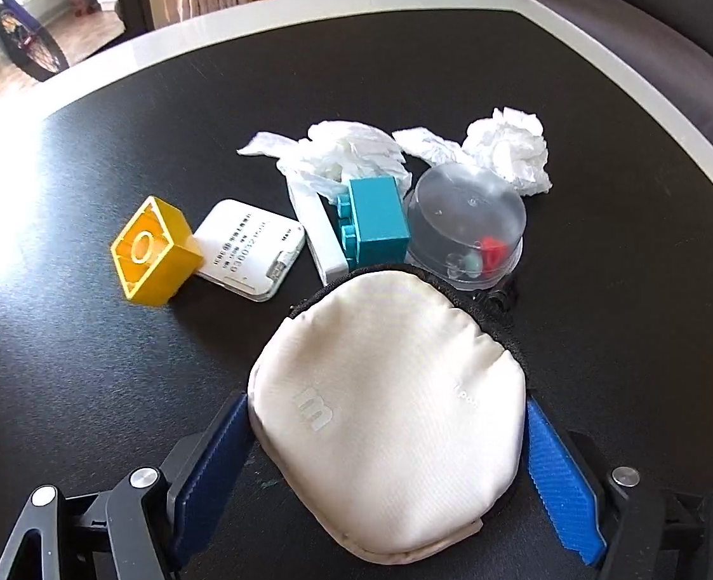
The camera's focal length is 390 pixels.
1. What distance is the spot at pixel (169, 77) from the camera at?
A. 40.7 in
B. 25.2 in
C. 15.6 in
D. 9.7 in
D. 9.7 in
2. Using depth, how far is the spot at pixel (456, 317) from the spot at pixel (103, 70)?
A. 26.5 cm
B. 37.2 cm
B. 37.2 cm
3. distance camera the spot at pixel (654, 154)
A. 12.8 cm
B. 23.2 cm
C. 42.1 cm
B. 23.2 cm
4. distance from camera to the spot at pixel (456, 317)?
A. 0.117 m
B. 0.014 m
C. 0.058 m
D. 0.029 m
A. 0.117 m
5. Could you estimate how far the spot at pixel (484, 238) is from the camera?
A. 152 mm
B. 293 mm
A. 152 mm
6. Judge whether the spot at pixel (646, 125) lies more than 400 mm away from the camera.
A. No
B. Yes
A. No
